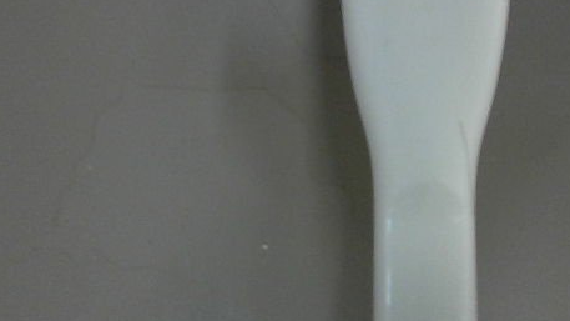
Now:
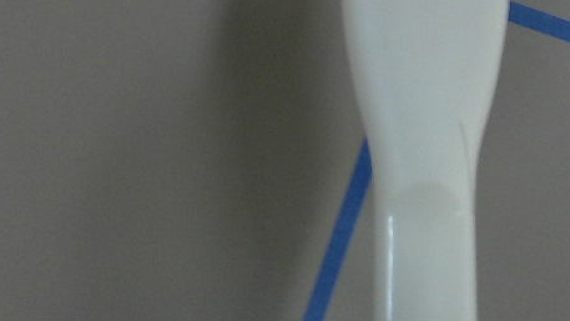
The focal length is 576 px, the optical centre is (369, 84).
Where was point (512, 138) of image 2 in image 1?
out of view
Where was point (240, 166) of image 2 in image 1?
out of view
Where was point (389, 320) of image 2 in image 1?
moved
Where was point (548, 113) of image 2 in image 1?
out of view
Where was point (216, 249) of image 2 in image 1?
out of view
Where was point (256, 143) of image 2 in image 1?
out of view
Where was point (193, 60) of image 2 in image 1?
out of view
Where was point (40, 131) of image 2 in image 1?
out of view
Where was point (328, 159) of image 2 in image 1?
out of view
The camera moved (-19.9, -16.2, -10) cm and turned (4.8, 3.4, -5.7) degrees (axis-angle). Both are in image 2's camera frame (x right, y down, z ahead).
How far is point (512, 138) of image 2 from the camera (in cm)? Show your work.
Match in image 1: out of view, so can't triangulate
Estimated depth ≈ 29.8 cm
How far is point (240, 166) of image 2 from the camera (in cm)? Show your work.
Match in image 1: out of view, so can't triangulate
Estimated depth ≈ 29.5 cm
